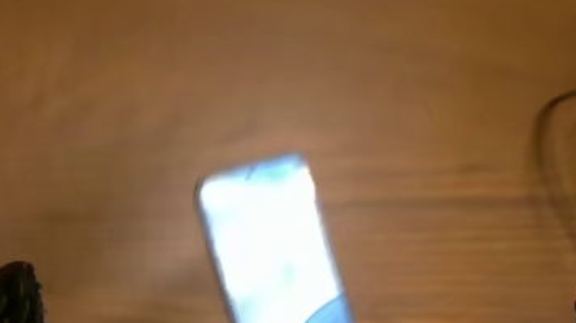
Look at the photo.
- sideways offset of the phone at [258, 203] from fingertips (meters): 0.03 to the left
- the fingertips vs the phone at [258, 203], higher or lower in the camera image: lower
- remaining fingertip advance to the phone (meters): 0.22
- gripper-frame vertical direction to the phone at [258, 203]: down
